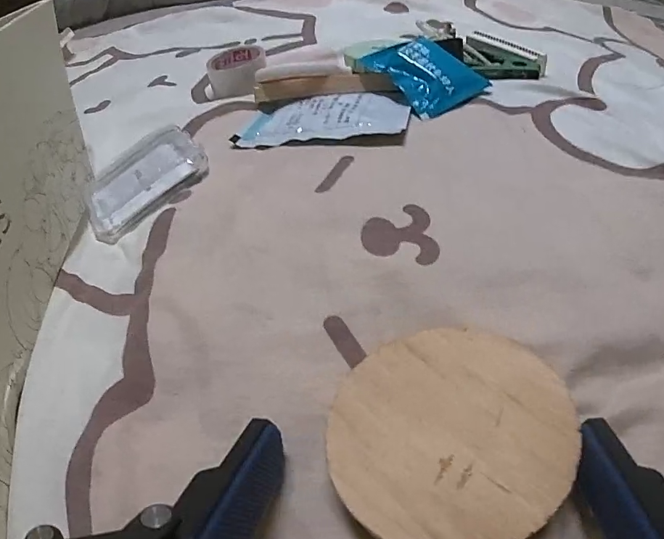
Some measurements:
depth of the tape roll at pixel (236,65): 29 cm
the paper sachet at pixel (331,120) depth estimate: 25 cm
distance camera to the blue packet at pixel (429,76): 25 cm
nearest pick (the round wooden disc at pixel (452,446), the spot at pixel (589,207)): The round wooden disc at pixel (452,446)
the spot at pixel (589,207)–the round wooden disc at pixel (452,446) distance: 14 cm
